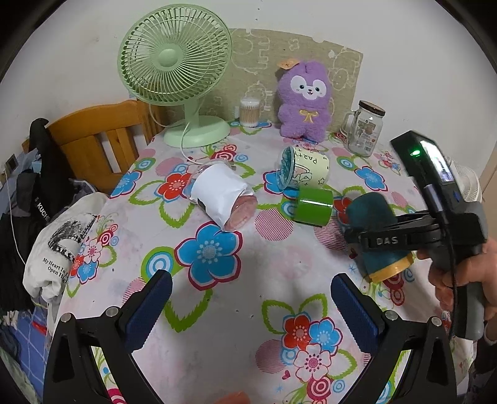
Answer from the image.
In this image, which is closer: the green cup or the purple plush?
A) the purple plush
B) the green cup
B) the green cup
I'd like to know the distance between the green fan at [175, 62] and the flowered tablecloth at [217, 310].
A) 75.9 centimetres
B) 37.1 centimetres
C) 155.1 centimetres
B) 37.1 centimetres
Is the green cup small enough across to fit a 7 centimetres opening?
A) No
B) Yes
B) Yes
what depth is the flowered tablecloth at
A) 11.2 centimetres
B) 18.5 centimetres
B) 18.5 centimetres
